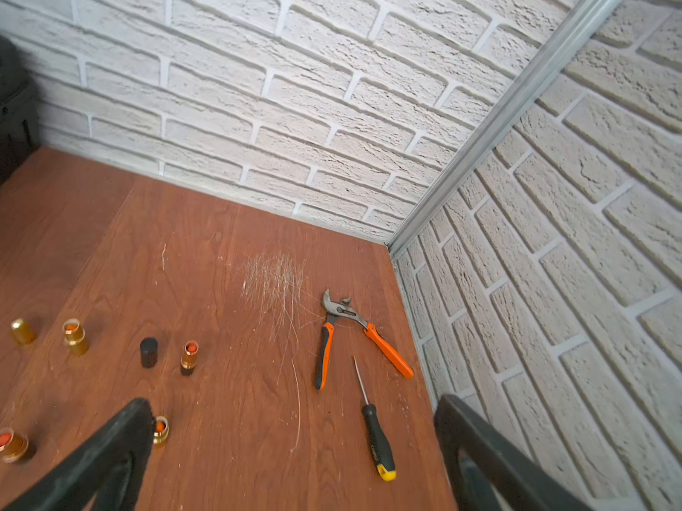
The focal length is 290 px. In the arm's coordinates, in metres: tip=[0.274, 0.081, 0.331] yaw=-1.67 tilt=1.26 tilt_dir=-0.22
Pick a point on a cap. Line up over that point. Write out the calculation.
Cap: at (148, 351)
Going straight down, the gripper lands at: (196, 510)
Gap right in the image ~ -0.097 m
Gap up in the image ~ 0.133 m
Image right, in the arm's axes = (cos(yaw), sin(yaw)) = (cos(-1.67), sin(-1.67)) = (-0.099, -0.995)
Image up, in the arm's axes = (-sin(yaw), cos(yaw)) = (0.995, -0.099)
Move = gap right * image right + gap up * image up = -0.097 * (-0.099, -0.995) + 0.133 * (0.995, -0.099) = (0.142, 0.083) m
Goal = tip + move = (0.274, 0.081) + (0.142, 0.083) = (0.416, 0.164) m
Length of the move = sqrt(0.142**2 + 0.083**2) = 0.164 m
Already lined up (within 0.02 m)? 0.164 >= 0.02, so no
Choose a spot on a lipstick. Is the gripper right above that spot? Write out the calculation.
Lipstick: at (189, 357)
Going straight down, the gripper lands at: (196, 510)
Gap right in the image ~ -0.047 m
Gap up in the image ~ 0.133 m
Image right, in the arm's axes = (cos(yaw), sin(yaw)) = (cos(-1.67), sin(-1.67)) = (-0.099, -0.995)
Image up, in the arm's axes = (-sin(yaw), cos(yaw)) = (0.995, -0.099)
Move = gap right * image right + gap up * image up = -0.047 * (-0.099, -0.995) + 0.133 * (0.995, -0.099) = (0.137, 0.034) m
Goal = tip + move = (0.274, 0.081) + (0.137, 0.034) = (0.411, 0.115) m
Length of the move = sqrt(0.137**2 + 0.034**2) = 0.141 m
Lined up (within 0.02 m)? 0.141 >= 0.02, so no
